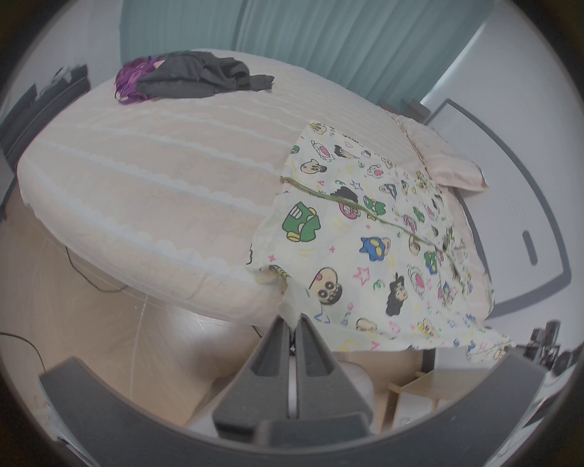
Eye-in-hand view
What's the distance from my viewpoint to pixel (341,309)?
6.5 inches.
Pixel (349,109) is how far from the camera?
21.0 inches.
What's the straight distance from pixel (255,238) over to pixel (349,109)?
27.7 inches.
nearer the camera? pixel (321,198) or pixel (255,238)
Pixel (255,238).
Range to pixel (253,203)?
7.2 inches.
What distance separates pixel (195,133) from the camera?
8.2 inches.
